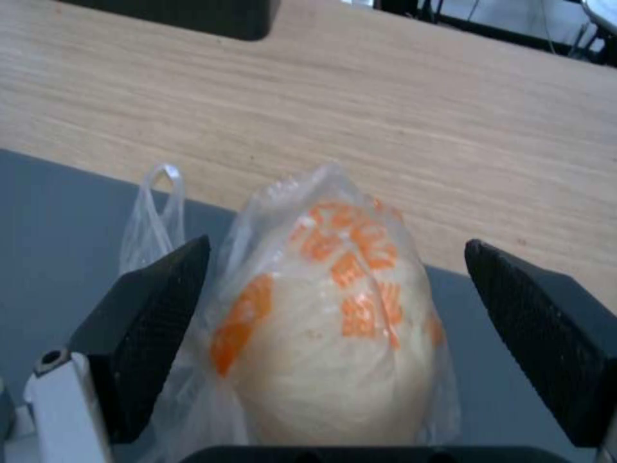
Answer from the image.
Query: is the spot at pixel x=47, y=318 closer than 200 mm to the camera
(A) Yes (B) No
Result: A
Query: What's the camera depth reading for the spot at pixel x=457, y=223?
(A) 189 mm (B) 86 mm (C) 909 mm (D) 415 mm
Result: A
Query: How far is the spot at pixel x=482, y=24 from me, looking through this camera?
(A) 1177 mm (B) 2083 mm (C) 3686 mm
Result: B
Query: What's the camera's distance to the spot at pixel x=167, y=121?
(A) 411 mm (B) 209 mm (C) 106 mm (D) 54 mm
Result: B
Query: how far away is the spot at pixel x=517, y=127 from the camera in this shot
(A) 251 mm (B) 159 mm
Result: A
